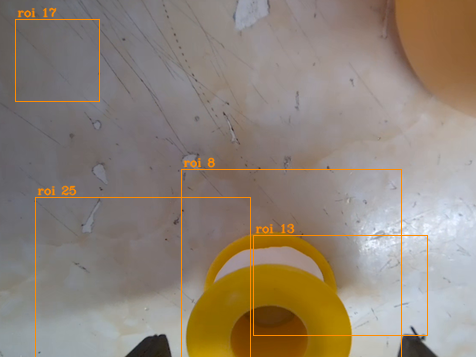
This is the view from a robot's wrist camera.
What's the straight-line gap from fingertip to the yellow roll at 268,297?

Approx. 1.9cm

